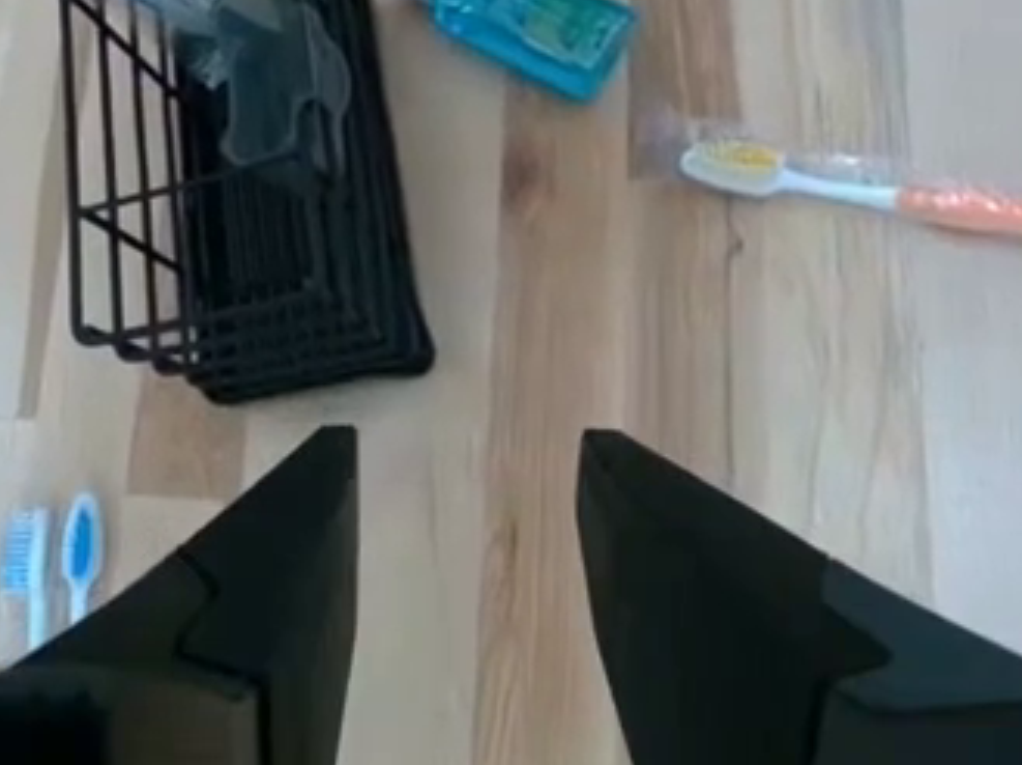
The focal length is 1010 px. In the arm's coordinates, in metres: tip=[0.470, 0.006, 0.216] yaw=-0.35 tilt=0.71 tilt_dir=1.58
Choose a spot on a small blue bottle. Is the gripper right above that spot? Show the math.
Small blue bottle: at (554, 29)
Spot straight below the gripper: (618, 558)
Offset right in the picture ≈ -0.008 m
Offset up in the picture ≈ 0.174 m
Picture right, in the arm's axes = (cos(yaw), sin(yaw)) = (cos(-0.35), sin(-0.35)) = (0.939, -0.343)
Picture up, in the arm's axes = (-sin(yaw), cos(yaw)) = (0.343, 0.939)
Move = offset right × picture right + offset up × picture up = -0.008 × (0.939, -0.343) + 0.174 × (0.343, 0.939) = (0.052, 0.166) m
Target = tip + move = (0.470, 0.006) + (0.052, 0.166) = (0.522, 0.172) m
Length of the move = √(0.052² + 0.166²) = 0.174 m
Lined up (within 0.02 m)? 0.174 ≥ 0.02, so no
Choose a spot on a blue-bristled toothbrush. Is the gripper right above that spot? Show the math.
Blue-bristled toothbrush: at (23, 545)
Spot straight below the gripper: (618, 558)
Offset right in the picture ≈ -0.209 m
Offset up in the picture ≈ 0.006 m
Picture right, in the arm's axes = (cos(yaw), sin(yaw)) = (cos(-0.35), sin(-0.35)) = (0.939, -0.343)
Picture up, in the arm's axes = (-sin(yaw), cos(yaw)) = (0.343, 0.939)
Move = offset right × picture right + offset up × picture up = -0.209 × (0.939, -0.343) + 0.006 × (0.343, 0.939) = (-0.194, 0.077) m
Target = tip + move = (0.470, 0.006) + (-0.194, 0.077) = (0.276, 0.083) m
Length of the move = √((-0.194)² + 0.077²) = 0.209 m
Lined up (within 0.02 m)? 0.209 ≥ 0.02, so no
